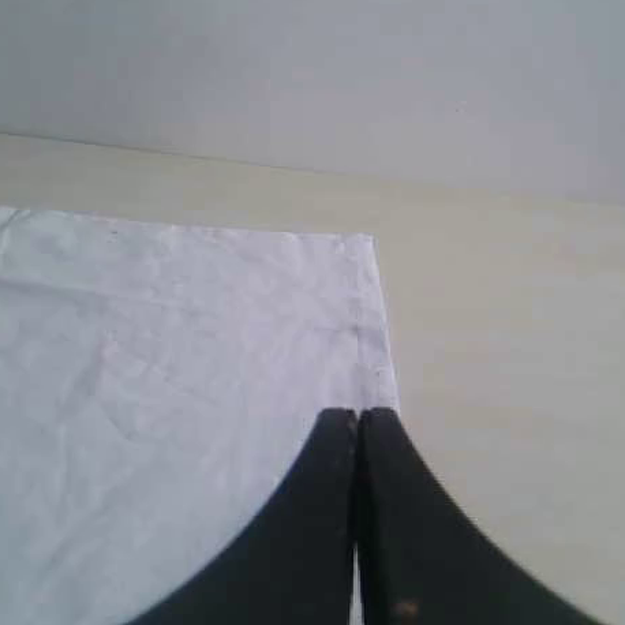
Question: how far till the fingertips are even with the hem at pixel (374, 320)
I need it in millimeters.
Answer: 318

Question: Please report the left/right offset of the hem at pixel (374, 320) from the gripper. I need it in millimeters.
Answer: right: 17

